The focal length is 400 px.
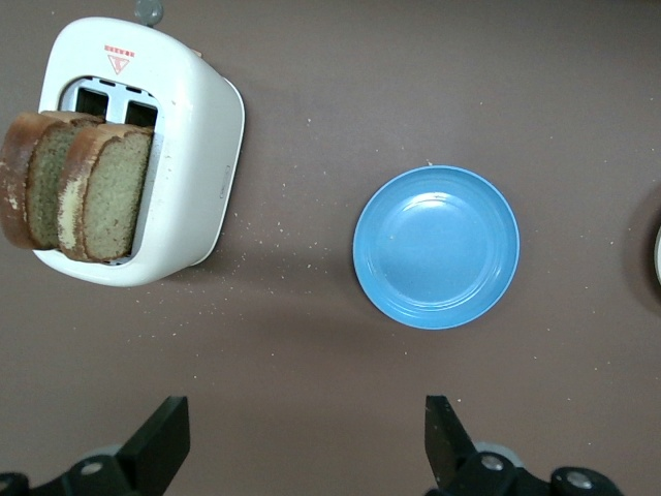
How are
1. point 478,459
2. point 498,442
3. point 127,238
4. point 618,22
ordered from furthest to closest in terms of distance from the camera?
point 498,442 > point 618,22 > point 127,238 > point 478,459

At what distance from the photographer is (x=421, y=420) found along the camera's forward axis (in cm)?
54.0

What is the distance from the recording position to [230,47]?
0.47m

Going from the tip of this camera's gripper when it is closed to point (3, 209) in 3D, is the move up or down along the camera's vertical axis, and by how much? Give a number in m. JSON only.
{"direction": "up", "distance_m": 0.091}

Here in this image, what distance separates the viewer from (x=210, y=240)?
0.46 meters

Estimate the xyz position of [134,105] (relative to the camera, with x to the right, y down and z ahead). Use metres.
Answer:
(-0.168, -0.124, 0.335)

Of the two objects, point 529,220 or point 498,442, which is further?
point 498,442

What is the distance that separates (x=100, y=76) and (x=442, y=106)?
356 millimetres

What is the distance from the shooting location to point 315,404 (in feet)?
1.76

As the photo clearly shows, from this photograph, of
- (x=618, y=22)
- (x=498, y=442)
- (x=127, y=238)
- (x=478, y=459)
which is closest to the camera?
(x=478, y=459)

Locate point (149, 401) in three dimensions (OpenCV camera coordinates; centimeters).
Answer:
(-24.9, 20.1, 53.6)

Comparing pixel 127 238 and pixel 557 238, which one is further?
pixel 557 238

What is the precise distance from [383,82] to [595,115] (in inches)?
10.17

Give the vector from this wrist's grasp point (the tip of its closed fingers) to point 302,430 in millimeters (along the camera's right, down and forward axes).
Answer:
(-33, 180, 378)

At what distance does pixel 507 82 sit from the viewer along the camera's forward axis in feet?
1.55

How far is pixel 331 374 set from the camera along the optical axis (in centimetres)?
53.0

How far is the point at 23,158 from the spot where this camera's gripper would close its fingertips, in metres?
0.25

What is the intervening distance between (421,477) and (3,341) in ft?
1.94

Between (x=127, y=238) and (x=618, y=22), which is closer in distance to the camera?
(x=127, y=238)

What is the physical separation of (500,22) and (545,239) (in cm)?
26.4

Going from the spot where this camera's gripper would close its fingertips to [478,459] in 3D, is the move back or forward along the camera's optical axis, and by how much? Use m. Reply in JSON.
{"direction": "back", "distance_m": 0.058}

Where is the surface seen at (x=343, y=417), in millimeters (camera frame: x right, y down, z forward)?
(13, 224, 540)

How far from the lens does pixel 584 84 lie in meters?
0.47

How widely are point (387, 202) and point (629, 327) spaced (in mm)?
360

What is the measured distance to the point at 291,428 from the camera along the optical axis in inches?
21.35

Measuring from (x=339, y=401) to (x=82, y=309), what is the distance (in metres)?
0.36

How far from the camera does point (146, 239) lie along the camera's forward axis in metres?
0.34
